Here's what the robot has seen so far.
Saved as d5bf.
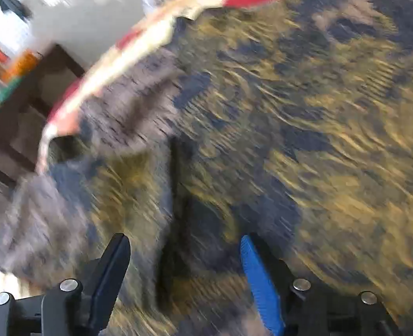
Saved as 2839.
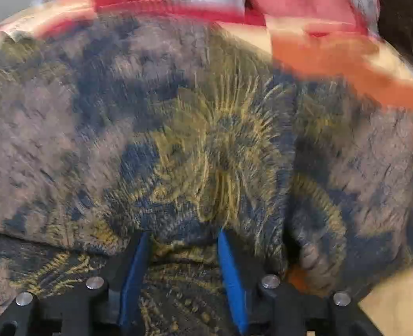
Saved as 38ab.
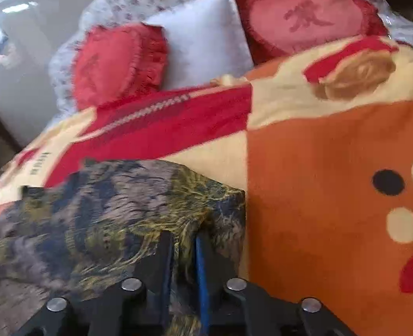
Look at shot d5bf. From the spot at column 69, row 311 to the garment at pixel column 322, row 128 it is 14.0cm.
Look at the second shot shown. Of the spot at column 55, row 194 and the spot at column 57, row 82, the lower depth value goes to the spot at column 55, row 194.
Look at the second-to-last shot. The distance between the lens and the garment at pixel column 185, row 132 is 14.6cm.
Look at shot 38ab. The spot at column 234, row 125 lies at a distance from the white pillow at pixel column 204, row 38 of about 46.3cm.
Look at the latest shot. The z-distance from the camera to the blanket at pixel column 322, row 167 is 16.5cm.
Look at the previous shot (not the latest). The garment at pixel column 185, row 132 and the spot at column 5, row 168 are 13.6cm apart.
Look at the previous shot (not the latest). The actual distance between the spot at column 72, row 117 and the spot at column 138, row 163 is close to 6.8cm.
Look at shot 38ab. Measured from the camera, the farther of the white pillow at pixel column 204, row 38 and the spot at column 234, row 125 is the white pillow at pixel column 204, row 38.
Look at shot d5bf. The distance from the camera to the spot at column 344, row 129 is 11.4cm.
